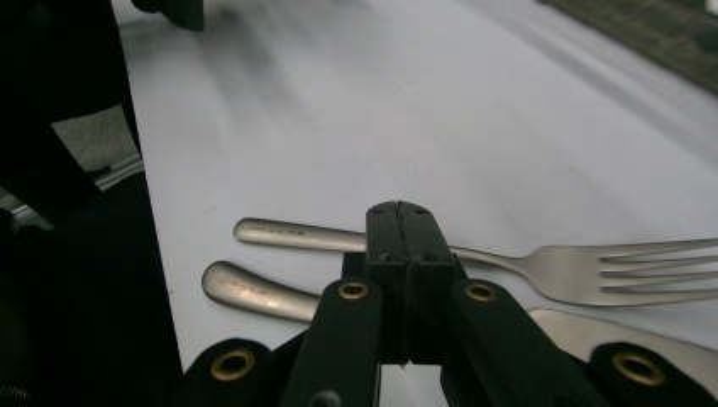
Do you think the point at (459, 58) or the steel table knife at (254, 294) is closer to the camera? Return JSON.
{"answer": "steel table knife at (254, 294)"}
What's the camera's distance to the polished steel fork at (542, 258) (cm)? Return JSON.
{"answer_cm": 14.3}
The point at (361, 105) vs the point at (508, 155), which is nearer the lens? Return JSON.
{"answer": "point at (508, 155)"}
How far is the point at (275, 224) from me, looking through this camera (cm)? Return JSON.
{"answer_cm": 17.5}
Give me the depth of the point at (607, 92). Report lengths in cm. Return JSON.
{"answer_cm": 18.0}
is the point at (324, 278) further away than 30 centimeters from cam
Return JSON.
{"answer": false}
